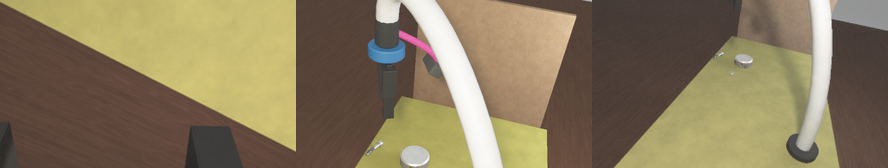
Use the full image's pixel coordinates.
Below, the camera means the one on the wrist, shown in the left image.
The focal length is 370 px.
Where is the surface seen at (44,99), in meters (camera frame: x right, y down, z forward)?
(-0.355, 0.053, 1.244)

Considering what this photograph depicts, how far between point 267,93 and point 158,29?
164mm

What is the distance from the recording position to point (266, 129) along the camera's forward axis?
49.6 centimetres

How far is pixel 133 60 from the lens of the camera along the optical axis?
0.432 metres

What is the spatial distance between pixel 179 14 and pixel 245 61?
0.331ft

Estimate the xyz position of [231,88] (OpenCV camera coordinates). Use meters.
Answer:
(0.102, 0.005, 0.458)

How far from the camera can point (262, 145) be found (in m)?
1.385

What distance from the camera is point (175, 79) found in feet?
1.472

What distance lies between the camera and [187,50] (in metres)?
0.427

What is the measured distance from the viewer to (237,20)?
409 mm

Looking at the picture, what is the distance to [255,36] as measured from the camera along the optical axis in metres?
0.421

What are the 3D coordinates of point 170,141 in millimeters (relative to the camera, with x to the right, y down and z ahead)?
(83, 212, 1363)

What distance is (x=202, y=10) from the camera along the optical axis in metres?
0.401

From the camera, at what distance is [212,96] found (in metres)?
0.464
